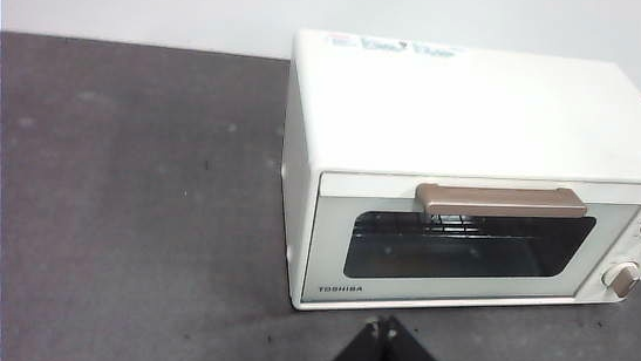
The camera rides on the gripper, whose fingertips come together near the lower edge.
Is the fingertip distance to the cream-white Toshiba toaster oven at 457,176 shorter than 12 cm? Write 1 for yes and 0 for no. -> 0
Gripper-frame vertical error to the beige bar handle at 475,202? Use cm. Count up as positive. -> -4.8
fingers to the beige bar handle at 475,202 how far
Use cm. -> 27.7
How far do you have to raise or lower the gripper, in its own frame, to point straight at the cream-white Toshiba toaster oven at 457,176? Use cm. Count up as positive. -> -3.3
